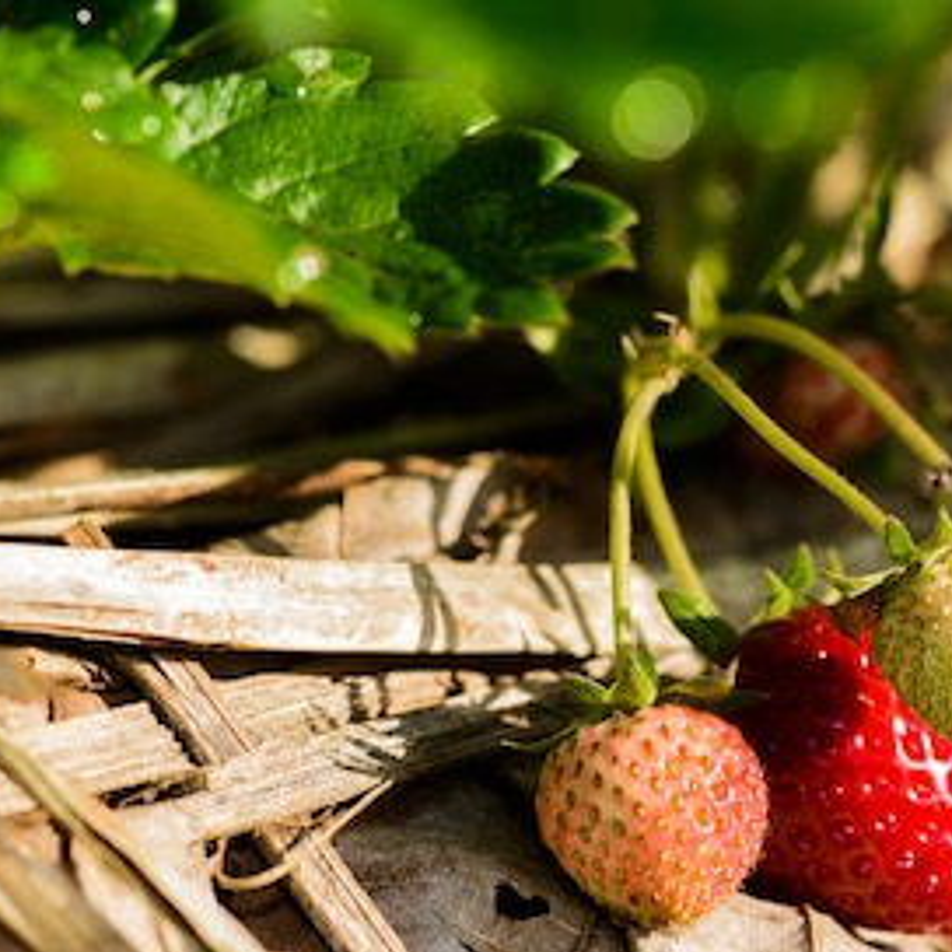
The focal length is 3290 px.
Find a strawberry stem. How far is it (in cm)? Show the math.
Pixel: (624, 512)
Edges: (617, 673), (638, 383)
Apparent size = sqrt((638 - 617)**2 + (673 - 383)**2) = 291 px
Physical size ~ 2.6 cm
Distance from the camera = focal length * physical size / apparent size = 3290 * 2.6 / 291 = 29.4 cm
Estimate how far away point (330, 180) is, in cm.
27.5
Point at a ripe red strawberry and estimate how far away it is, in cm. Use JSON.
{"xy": [866, 789], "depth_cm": 28.8}
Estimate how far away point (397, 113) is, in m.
0.28
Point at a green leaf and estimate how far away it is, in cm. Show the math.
Pixel: (400, 187)
Edges: (162, 89), (621, 264)
Apparent size = sqrt((621 - 162)**2 + (264 - 89)**2) = 491 px
Physical size ~ 4.1 cm
Distance from the camera = focal length * physical size / apparent size = 3290 * 4.1 / 491 = 27.5 cm
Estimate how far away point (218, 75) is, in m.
0.27
